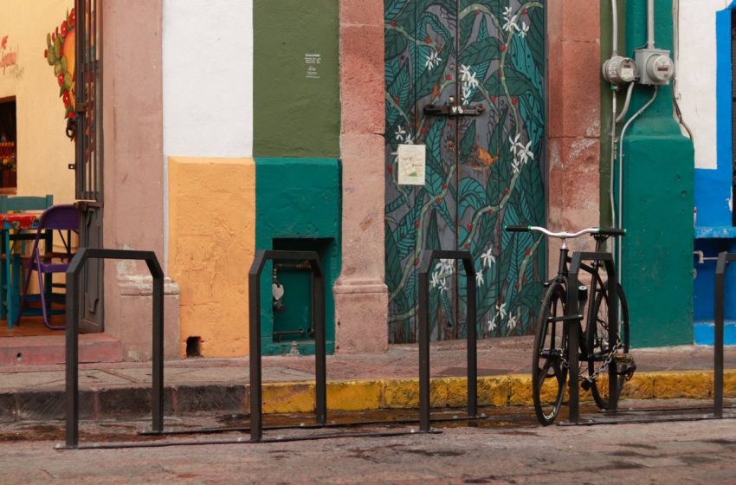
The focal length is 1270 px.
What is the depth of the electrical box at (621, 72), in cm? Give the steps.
Edges: (601, 70), (637, 70)
Physical size ≈ 31.6 cm
Size in the image = 637 - 601 = 36 px
Depth = focal length * physical size / size in the image = 1270 * 31.6 / 36 = 1114.8 cm
